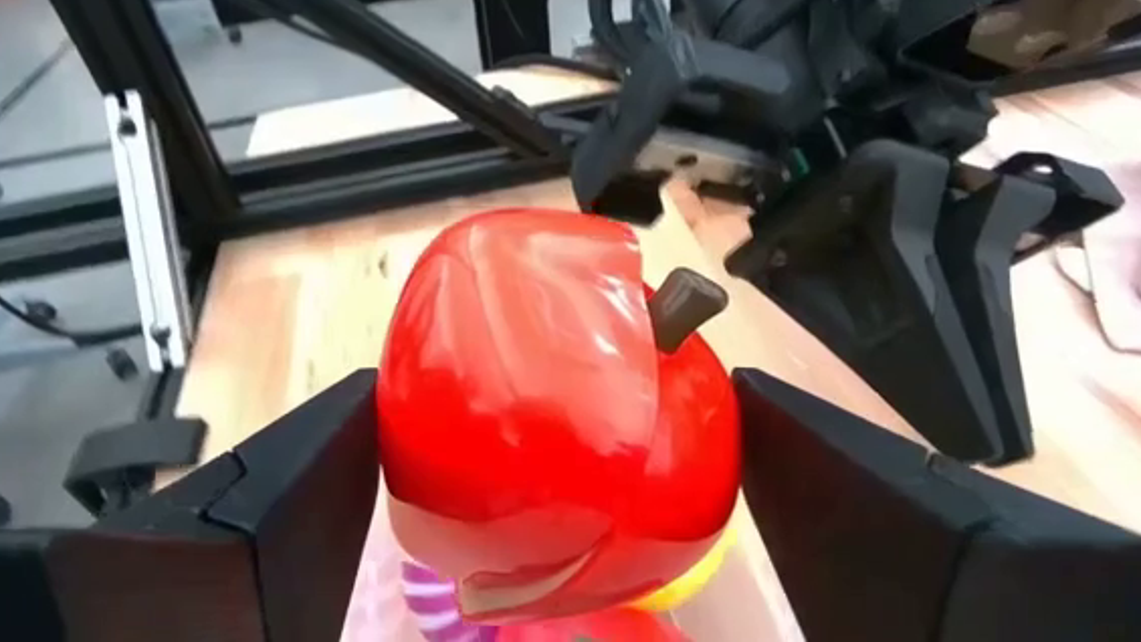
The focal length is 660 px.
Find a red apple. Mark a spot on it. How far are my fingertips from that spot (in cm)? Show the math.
Where the fingertips would meet: pixel (570, 396), depth ≈ 10.9 cm
Red apple: pixel (552, 400), depth ≈ 8.2 cm
Forward = object depth - fingertip depth = 8.2 - 10.9 = -2.7 cm
Right of the fingertips ≈ -0.5 cm
Down from the fingertips ≈ -0.4 cm
Straight-line distance = sqrt(forward^2 + right^2 + down^2) = sqrt((-2.7)^2 + (-0.5)^2 + (-0.4)^2) = 2.8 cm
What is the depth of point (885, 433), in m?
0.082
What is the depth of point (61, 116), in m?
2.716
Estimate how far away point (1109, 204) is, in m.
0.206
